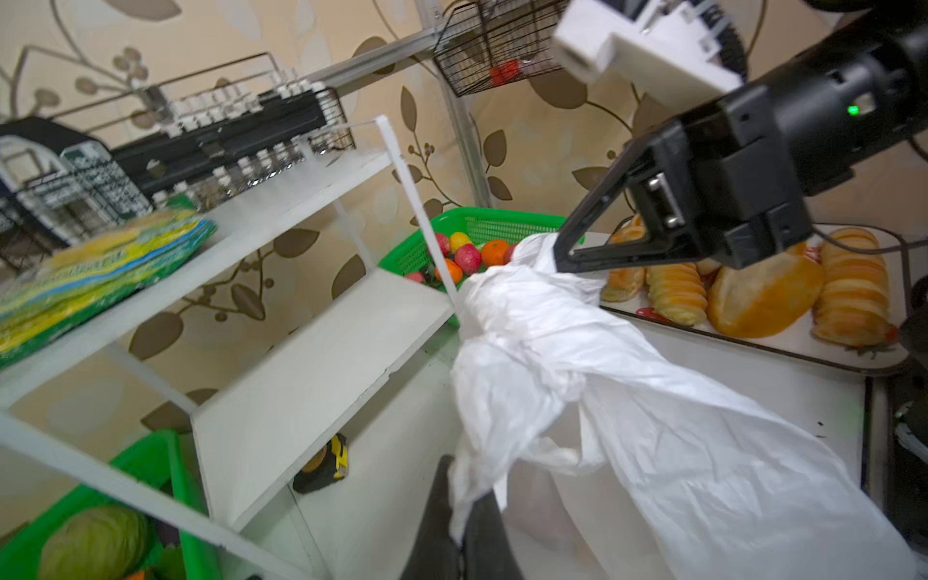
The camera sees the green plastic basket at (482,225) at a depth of 0.719 meters.
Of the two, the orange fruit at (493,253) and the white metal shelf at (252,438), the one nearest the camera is the white metal shelf.
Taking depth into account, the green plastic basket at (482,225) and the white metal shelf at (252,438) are 0.542 meters apart.
